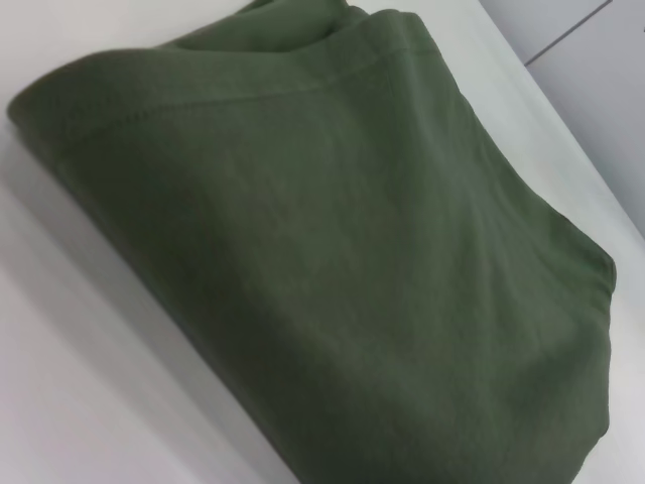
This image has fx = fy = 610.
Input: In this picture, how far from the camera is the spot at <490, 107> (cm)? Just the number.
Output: 55
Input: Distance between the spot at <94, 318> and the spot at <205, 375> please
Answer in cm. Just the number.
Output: 4
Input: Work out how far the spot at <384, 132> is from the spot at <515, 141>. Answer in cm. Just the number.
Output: 35
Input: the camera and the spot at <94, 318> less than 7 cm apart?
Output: No
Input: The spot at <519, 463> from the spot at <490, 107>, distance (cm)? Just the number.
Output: 41
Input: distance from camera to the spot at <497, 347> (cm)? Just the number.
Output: 23
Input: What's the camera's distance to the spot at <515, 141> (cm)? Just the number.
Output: 55
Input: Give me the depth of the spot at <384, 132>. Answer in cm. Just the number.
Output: 23
